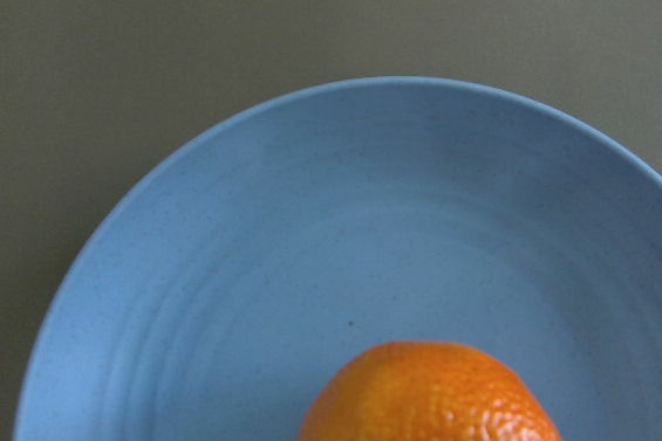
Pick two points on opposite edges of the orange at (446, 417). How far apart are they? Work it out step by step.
Real span ≈ 5.7 cm
Edges: (306, 417), (547, 417)
Span in pixels = 547 − 306 = 241 px
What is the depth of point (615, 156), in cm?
17.0
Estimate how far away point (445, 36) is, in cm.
21.0
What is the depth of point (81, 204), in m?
0.205
